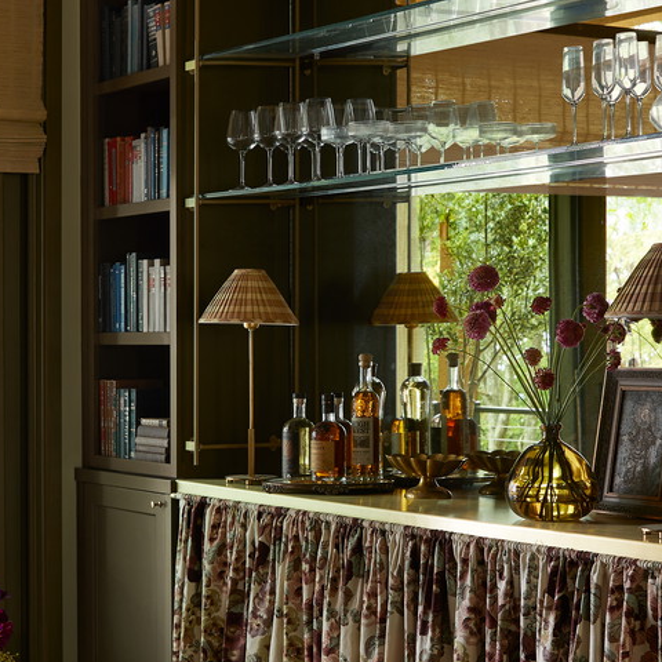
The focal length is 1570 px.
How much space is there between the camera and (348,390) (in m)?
4.72

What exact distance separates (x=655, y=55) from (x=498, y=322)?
3.22ft

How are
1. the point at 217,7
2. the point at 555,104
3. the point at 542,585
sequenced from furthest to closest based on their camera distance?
the point at 217,7
the point at 555,104
the point at 542,585

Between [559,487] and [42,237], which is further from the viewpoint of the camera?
[42,237]

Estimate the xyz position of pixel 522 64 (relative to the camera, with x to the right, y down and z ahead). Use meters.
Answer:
(0.47, -0.66, 3.97)

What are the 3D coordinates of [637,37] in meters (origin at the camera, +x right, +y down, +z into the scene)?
(0.66, -0.63, 3.46)

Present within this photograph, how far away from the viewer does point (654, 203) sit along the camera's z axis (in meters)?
3.65

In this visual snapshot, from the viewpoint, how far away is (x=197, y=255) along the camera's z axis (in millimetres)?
4586

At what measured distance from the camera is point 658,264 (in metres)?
3.28

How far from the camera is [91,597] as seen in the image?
5.03m

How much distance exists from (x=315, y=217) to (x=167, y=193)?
0.46 metres

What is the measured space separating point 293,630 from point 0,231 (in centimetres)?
183

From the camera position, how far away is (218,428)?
15.3 ft

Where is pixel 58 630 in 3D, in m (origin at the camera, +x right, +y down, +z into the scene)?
(-0.89, 0.99, 5.10)

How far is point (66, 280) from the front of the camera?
202 inches

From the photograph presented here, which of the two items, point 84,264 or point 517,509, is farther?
point 84,264

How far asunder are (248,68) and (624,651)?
2.29 m

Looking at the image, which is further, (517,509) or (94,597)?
(94,597)

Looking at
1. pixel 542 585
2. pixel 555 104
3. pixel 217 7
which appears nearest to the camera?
pixel 542 585

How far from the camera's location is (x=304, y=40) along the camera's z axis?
440 cm

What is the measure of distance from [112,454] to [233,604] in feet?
2.92

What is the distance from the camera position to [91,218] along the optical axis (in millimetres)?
5073

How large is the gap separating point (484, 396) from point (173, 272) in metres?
1.06
